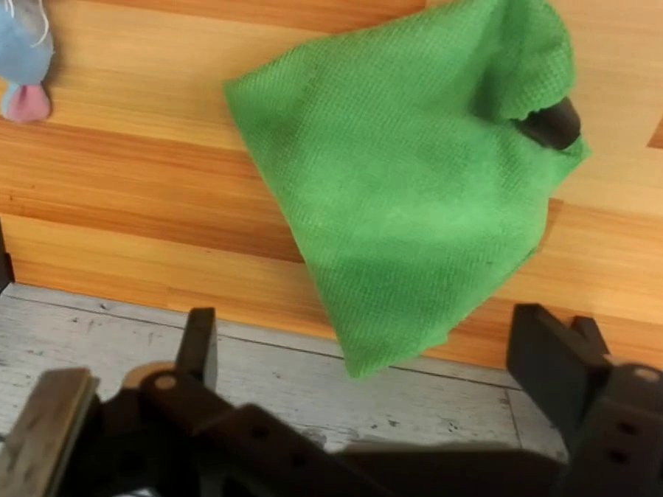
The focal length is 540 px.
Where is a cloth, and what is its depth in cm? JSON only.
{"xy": [394, 169], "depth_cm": 24.2}
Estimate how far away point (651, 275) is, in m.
0.270
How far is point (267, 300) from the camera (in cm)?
31.5
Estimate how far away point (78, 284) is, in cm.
33.3
